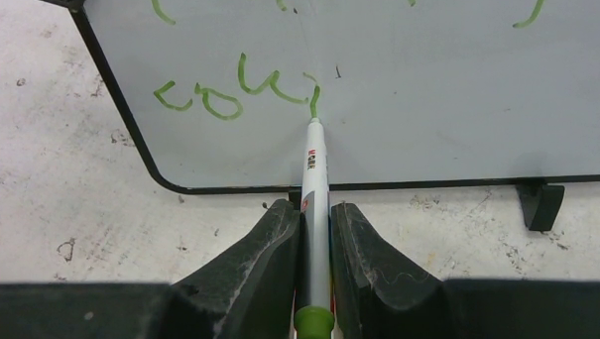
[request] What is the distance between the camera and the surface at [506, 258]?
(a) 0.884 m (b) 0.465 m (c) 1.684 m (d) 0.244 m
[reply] d
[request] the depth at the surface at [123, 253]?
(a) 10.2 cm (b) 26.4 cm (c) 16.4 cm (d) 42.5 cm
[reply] b
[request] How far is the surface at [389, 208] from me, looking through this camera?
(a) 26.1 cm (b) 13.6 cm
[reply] a
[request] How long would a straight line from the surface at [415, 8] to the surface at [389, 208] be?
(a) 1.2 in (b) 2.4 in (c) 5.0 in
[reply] c
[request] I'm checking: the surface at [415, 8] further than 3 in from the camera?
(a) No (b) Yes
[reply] b
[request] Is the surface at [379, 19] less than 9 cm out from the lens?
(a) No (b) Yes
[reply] a
